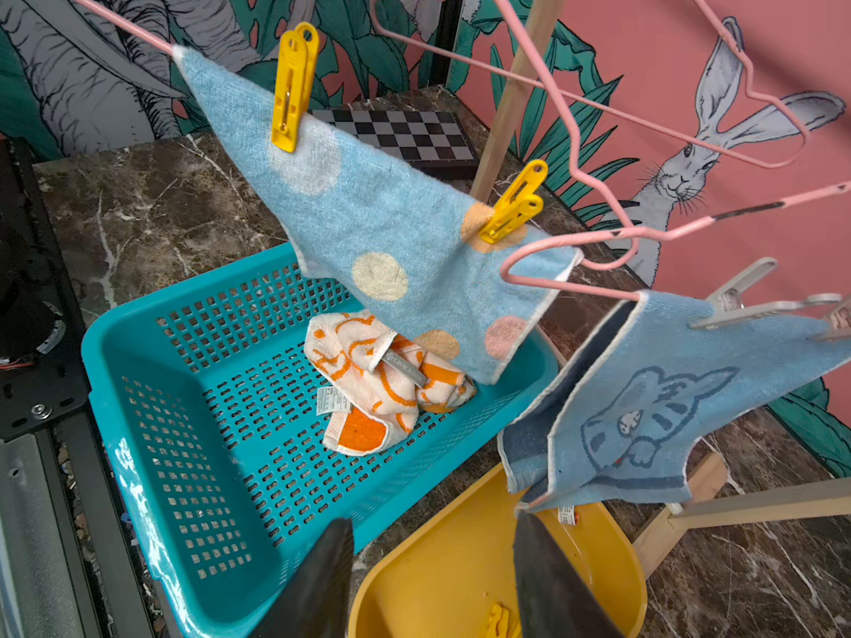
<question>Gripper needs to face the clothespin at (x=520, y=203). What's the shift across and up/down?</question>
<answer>Right: 0.050 meters and up: 0.057 meters</answer>
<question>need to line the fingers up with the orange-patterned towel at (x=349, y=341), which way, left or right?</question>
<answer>Left</answer>
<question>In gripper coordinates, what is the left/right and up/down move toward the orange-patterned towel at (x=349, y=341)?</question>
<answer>Left: 0.087 meters and down: 0.095 meters</answer>
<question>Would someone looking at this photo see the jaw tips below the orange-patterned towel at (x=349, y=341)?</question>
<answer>Yes</answer>
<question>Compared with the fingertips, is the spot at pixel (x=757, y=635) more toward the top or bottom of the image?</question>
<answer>Bottom</answer>
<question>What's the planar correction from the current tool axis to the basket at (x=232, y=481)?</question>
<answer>Left: 0.188 meters and down: 0.183 meters</answer>
